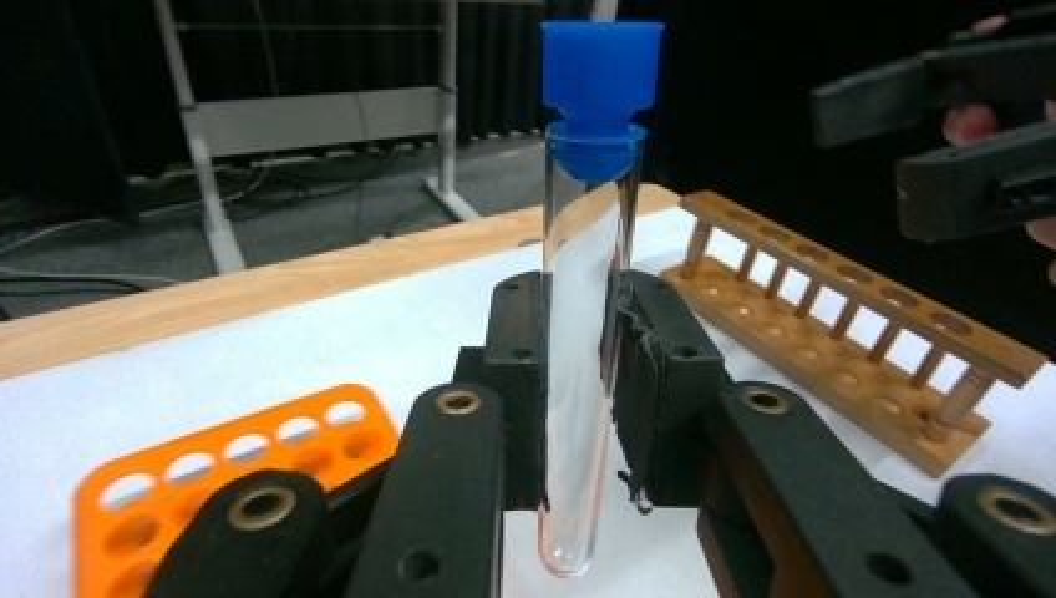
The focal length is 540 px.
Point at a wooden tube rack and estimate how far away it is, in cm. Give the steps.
Location: (917, 417)
Opposite edges: (809, 389), (868, 270)
Span in pixels = √((868 − 809)² + (389 − 270)²) = 133 px
True span ≈ 9.0 cm
Depth = focal length × true span ÷ span in pixels = 540 × 9.0 ÷ 133 = 36.5 cm
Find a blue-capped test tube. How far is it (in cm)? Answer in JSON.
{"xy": [598, 56], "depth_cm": 6.4}
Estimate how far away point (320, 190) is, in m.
1.944
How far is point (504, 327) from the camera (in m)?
0.085
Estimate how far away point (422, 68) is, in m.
2.107
